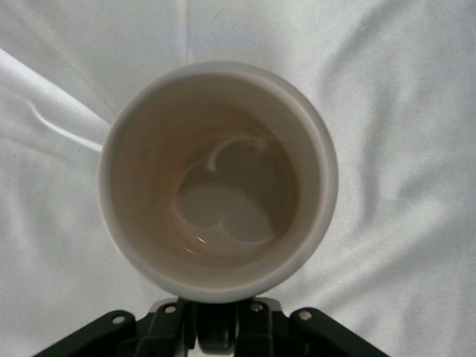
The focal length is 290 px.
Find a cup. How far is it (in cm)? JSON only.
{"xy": [219, 166], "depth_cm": 19.4}
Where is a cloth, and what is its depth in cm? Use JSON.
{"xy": [384, 67], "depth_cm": 20.8}
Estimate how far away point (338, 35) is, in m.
0.213
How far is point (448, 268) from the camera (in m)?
0.184
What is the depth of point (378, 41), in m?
0.211
